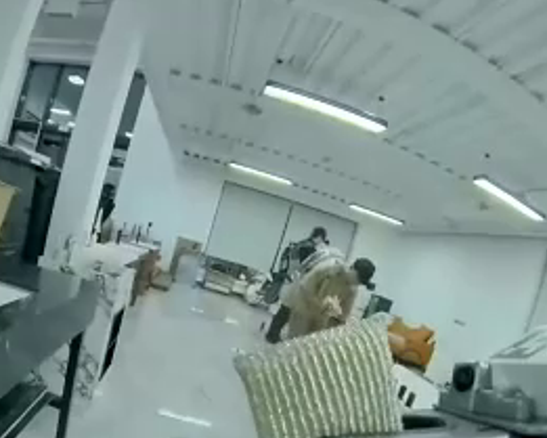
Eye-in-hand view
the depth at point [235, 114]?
Approx. 433.9 centimeters.

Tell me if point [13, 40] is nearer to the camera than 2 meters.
Yes.

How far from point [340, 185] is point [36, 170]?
Approx. 456.1 centimeters.

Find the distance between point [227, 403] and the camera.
Approx. 209.4 centimeters.

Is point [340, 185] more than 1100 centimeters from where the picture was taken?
No.

